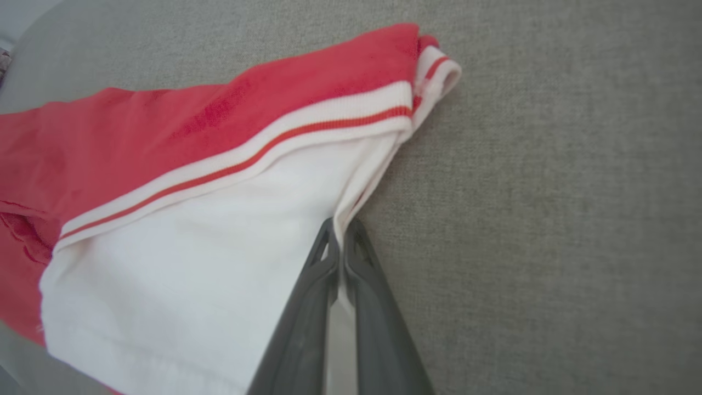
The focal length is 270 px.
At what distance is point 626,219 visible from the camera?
73mm

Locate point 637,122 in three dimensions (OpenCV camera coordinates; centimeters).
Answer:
(8.7, -2.3, 7.7)

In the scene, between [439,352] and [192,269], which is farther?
[192,269]

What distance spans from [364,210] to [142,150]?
11.7 centimetres

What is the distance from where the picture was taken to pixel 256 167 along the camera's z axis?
109 millimetres

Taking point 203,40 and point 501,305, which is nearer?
point 501,305

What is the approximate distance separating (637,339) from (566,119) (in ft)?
0.215

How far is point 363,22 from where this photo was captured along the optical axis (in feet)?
0.389

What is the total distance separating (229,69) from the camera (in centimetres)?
14.0

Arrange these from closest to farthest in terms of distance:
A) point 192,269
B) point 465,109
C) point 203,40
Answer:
point 465,109 → point 192,269 → point 203,40

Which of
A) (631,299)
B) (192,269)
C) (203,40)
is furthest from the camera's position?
(203,40)

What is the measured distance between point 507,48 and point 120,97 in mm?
200

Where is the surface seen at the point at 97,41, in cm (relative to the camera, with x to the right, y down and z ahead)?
(-21.0, -13.1, 21.2)

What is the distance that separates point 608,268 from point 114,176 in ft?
0.681

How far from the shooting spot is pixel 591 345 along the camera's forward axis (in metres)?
0.070

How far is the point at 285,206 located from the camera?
0.105 meters

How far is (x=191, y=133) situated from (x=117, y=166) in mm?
51

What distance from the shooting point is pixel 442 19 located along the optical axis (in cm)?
10.6

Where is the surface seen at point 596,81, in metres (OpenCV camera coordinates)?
(0.080, -0.038, 0.083)

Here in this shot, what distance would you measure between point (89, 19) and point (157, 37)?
0.488 feet

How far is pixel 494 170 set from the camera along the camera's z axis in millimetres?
88

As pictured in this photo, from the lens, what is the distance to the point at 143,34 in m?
0.184

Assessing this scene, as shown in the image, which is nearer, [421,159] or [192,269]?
[421,159]
